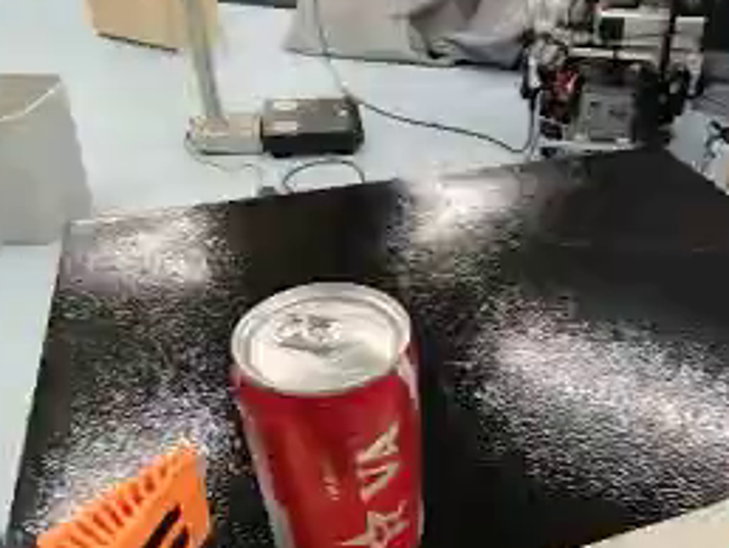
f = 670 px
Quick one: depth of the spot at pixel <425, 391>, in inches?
Approx. 13.3 in

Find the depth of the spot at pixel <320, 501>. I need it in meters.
Approx. 0.224 m

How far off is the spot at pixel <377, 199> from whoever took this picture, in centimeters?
Approx. 50.4 cm

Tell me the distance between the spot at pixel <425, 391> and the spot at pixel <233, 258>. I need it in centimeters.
Approx. 17.4 cm

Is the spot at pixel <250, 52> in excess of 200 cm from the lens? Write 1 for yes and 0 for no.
1

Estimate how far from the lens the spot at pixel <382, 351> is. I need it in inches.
Approx. 8.3 in

